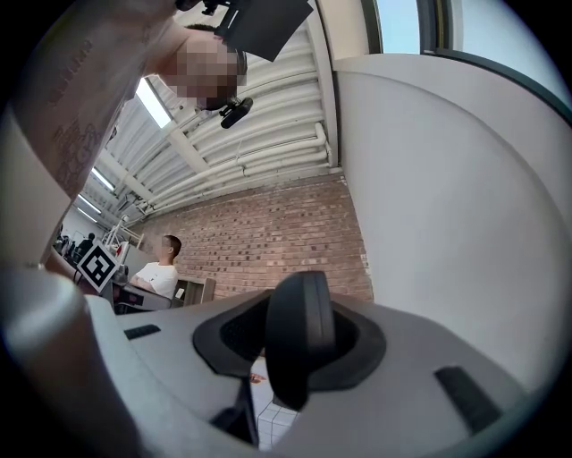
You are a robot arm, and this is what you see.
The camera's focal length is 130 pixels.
- How far is point column 385, row 159 from where the picture was taken?
- 554 mm from the camera.
- So how far away from us is point column 356, row 172 in this picture?
- 1054 mm or so.
- Tell me the distance from the viewpoint to point column 345, row 115.
- 979 mm from the camera.
- Need the camera-distance difference: point column 228, row 255 minus point column 393, row 172.
- by 844 mm
- Tell me which of point column 280, row 117 and point column 322, row 258 is more distant from the lens.
- Point column 280, row 117 is deeper.
